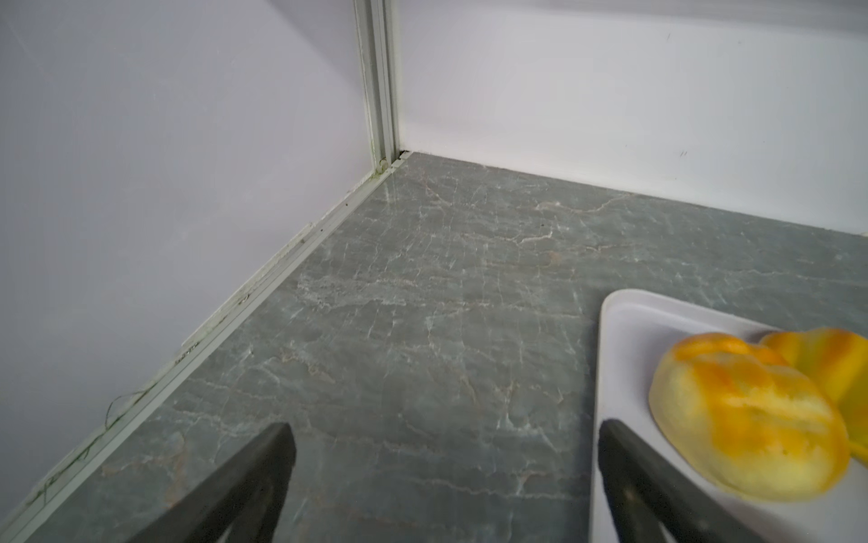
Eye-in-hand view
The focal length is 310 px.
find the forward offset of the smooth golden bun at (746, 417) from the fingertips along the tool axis I'd say 3.8 centimetres.
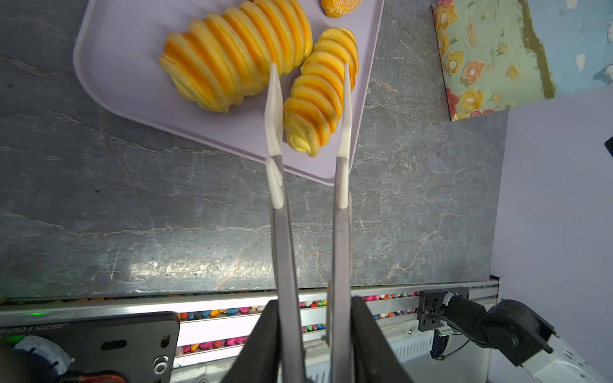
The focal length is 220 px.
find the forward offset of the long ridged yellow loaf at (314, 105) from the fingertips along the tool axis I'd say 15.6 centimetres.
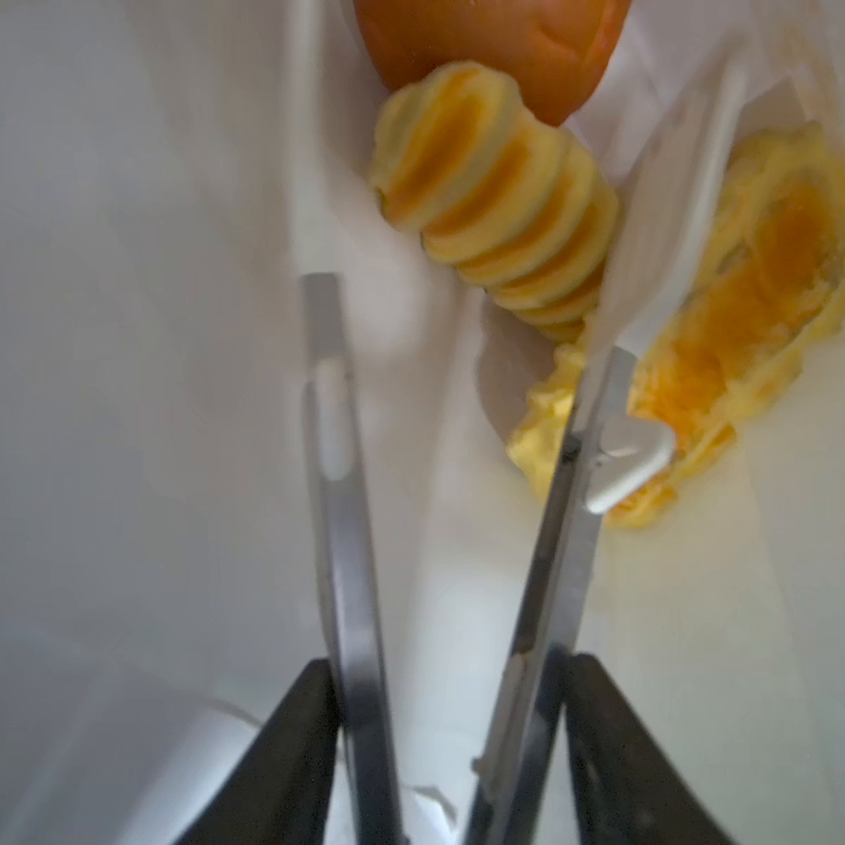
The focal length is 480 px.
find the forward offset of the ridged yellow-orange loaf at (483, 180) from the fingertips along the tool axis I'd say 10.0 centimetres.
